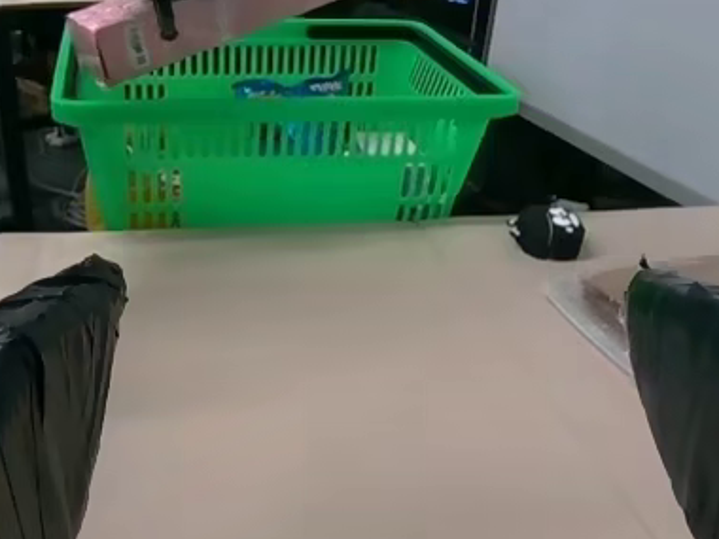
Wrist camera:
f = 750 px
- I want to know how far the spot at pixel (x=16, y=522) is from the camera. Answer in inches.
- 2.5 inches
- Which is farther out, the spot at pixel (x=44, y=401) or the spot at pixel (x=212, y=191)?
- the spot at pixel (x=212, y=191)
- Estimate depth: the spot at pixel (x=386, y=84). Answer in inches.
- 32.6 inches
